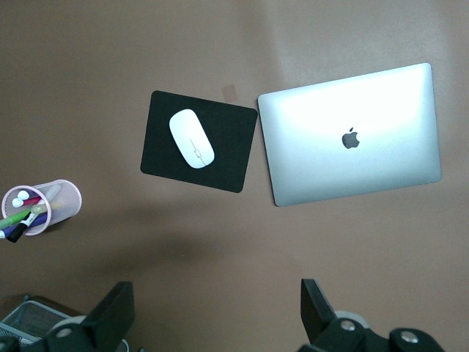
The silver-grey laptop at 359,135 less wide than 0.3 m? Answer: Yes.
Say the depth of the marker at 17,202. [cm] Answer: 45.9 cm.
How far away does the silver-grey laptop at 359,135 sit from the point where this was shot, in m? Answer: 0.509 m.
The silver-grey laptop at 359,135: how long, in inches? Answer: 11.9 in.
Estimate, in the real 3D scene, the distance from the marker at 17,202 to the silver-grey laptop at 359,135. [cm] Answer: 59.3 cm.
